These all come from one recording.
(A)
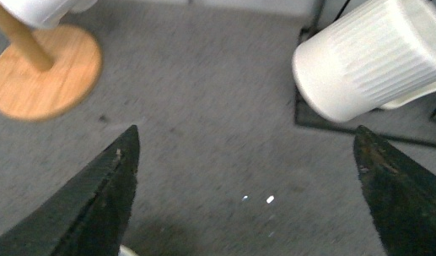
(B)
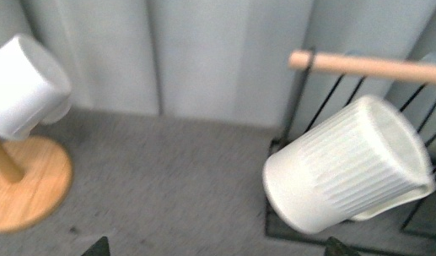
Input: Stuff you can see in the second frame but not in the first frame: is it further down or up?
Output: Up
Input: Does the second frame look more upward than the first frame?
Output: Yes
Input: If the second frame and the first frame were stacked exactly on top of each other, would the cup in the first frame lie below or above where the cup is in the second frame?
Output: Above
